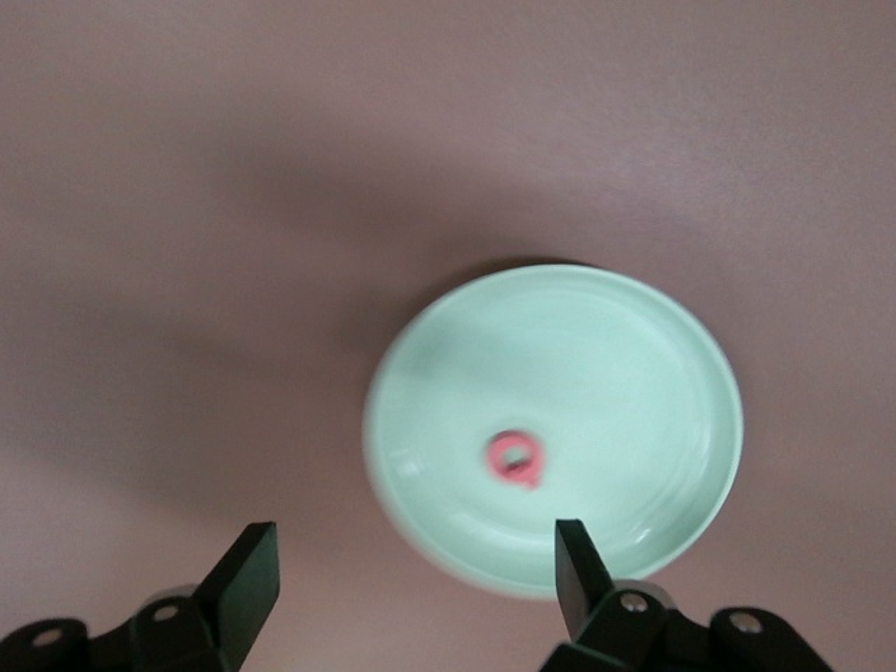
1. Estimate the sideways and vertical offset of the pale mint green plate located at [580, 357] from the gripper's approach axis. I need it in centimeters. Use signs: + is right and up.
(8.3, 3.3)
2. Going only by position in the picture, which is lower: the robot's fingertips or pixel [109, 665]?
pixel [109, 665]
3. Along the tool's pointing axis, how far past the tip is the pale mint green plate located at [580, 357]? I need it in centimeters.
13.9
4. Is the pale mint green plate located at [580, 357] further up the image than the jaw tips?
yes
